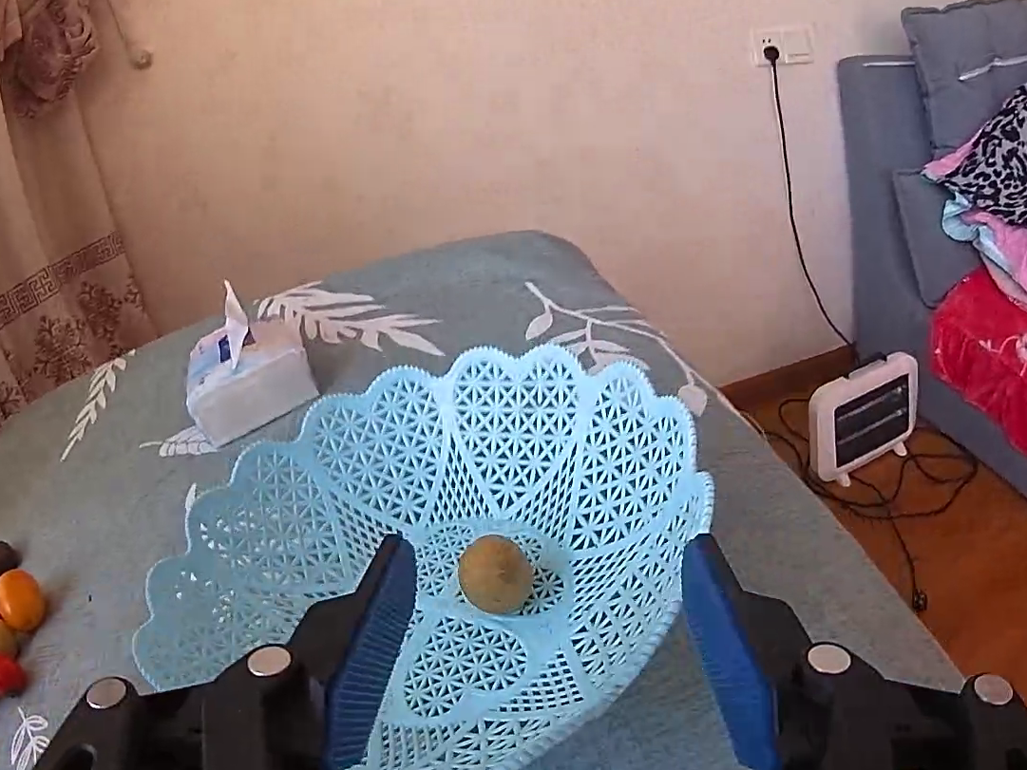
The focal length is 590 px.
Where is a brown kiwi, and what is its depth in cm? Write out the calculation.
Position in the image: (494, 574)
Opposite edges: (457, 562), (534, 587)
Apparent size = √((534 − 457)² + (587 − 562)²) = 81 px
Real size ≈ 2.8 cm
Distance = focal length × real size ÷ apparent size = 590 × 2.8 ÷ 81 = 20.4 cm
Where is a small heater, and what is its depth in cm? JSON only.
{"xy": [865, 421], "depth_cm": 114.9}
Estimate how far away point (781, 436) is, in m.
1.38
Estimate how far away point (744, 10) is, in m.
1.05
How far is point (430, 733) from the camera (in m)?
0.17
